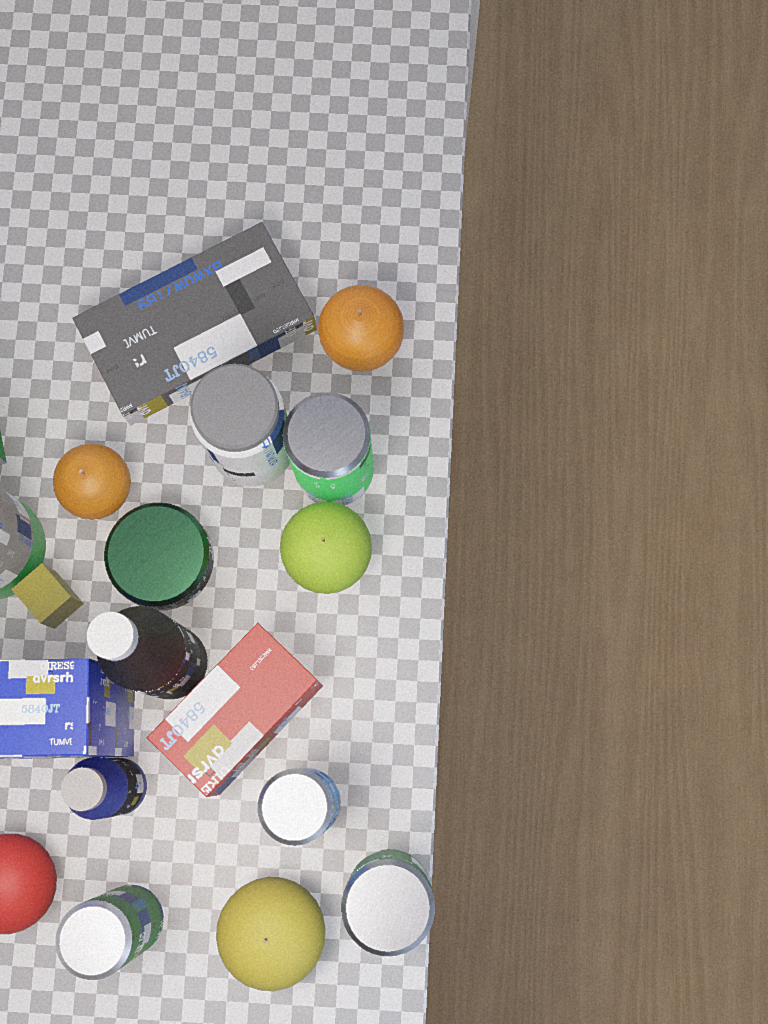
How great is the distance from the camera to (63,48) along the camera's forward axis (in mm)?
1189

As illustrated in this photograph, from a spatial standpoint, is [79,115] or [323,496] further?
[79,115]

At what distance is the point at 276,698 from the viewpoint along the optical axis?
1.002m

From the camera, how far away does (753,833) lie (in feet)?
5.500

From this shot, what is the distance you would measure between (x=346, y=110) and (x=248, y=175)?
4.13 inches

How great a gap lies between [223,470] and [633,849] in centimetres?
87.9

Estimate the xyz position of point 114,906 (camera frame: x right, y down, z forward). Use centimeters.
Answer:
(-18.7, 27.4, 92.4)

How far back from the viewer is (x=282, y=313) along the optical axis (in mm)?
1101

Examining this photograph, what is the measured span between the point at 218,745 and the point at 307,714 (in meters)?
0.102

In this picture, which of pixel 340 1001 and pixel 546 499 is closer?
pixel 340 1001

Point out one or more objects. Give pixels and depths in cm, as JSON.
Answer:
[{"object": "bottle", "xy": [104, 787], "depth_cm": 94.9}]

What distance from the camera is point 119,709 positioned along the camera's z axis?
3.345 ft

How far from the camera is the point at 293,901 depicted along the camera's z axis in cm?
98.7

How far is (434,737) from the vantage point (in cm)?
107.1

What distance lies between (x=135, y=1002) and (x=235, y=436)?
1.471ft

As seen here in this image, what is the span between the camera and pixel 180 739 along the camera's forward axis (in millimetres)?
997

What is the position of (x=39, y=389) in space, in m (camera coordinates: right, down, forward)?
(-0.292, -0.104, 1.130)
